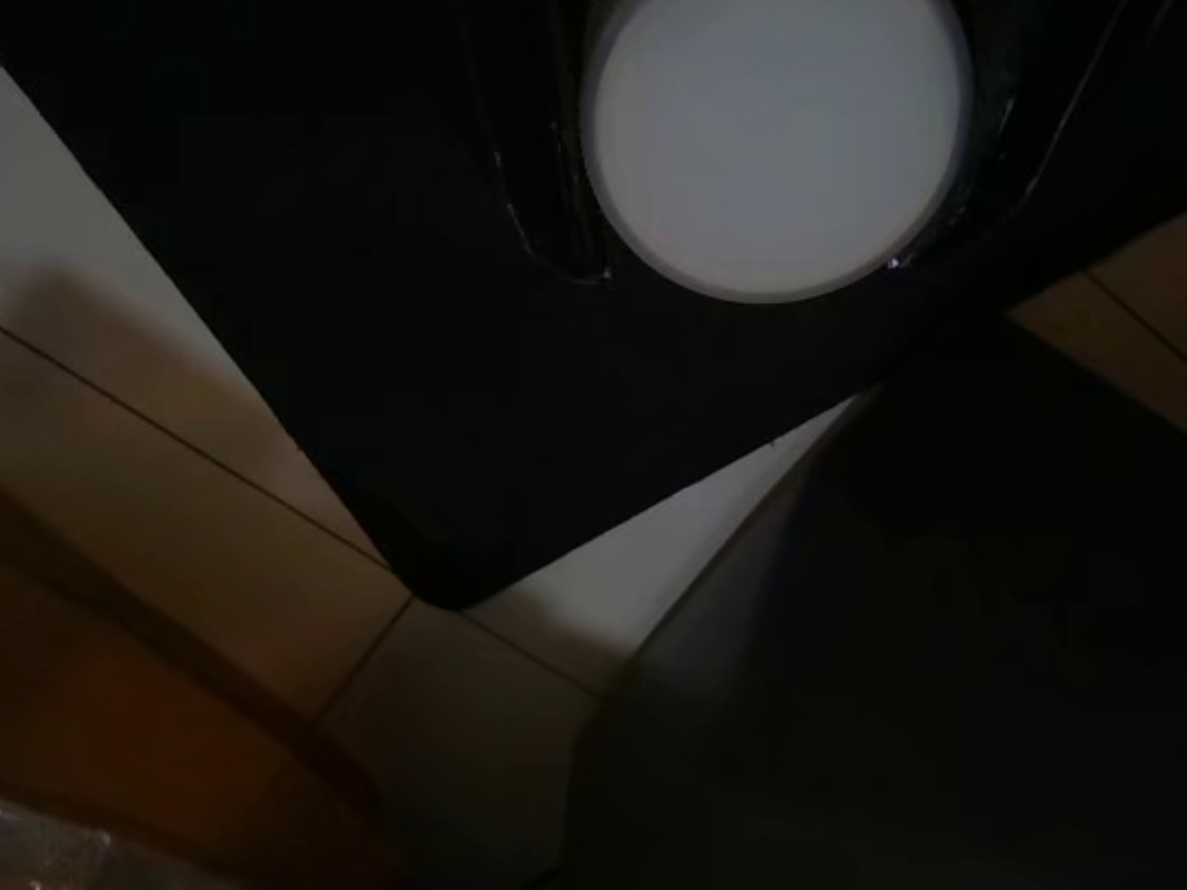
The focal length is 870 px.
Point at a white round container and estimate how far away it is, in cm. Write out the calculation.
Position in the image: (777, 108)
Endpoints: (583, 69), (970, 69)
Apparent size = 970 - 583 = 387 px
True size ~ 3.6 cm
Distance from the camera = focal length * true size / apparent size = 870 * 3.6 / 387 = 8.1 cm
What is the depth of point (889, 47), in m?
0.072
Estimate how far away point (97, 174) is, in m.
0.662
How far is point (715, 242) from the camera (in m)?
0.088
